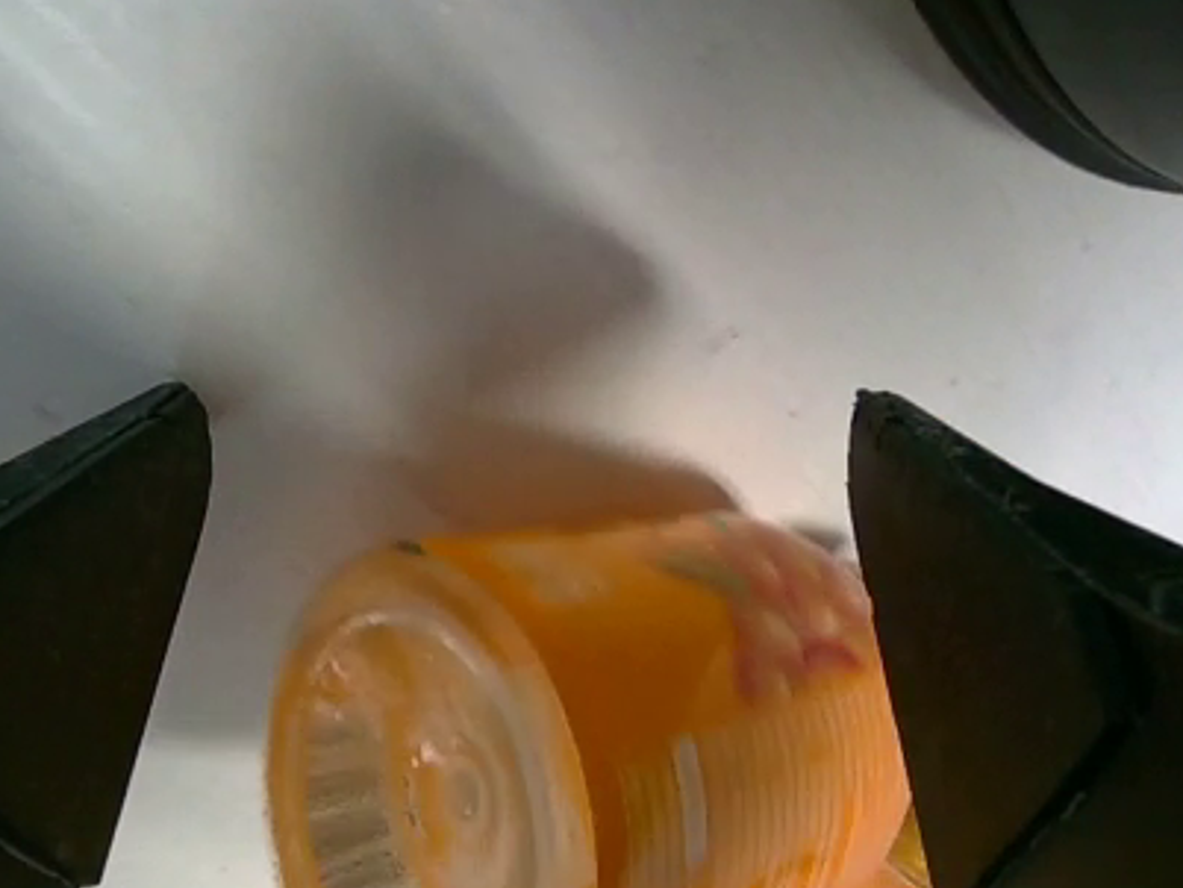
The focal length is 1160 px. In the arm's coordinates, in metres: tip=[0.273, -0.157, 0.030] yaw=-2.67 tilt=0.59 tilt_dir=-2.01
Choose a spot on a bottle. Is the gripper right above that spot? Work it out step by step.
Bottle: at (595, 751)
Going straight down, the gripper lands at: (471, 351)
Offset right in the picture ≈ -0.014 m (measured in the arm's xy plane; from this camera angle, the point appears right of the landing spot)
Offset up in the picture ≈ -0.004 m
Picture right, in the arm's axes = (cos(yaw), sin(yaw)) = (cos(-2.67), sin(-2.67)) = (-0.891, -0.454)
Picture up, in the arm's axes = (-sin(yaw), cos(yaw)) = (0.454, -0.891)
Move = offset right × picture right + offset up × picture up = -0.014 × (-0.891, -0.454) + (-0.004) × (0.454, -0.891) = (0.011, 0.010) m
Goal = tip + move = (0.273, -0.157) + (0.011, 0.010) = (0.284, -0.147) m
Length of the move = √(0.011² + 0.010²) = 0.015 m
Lined up (within 0.02 m)? 0.015 < 0.02, so yes
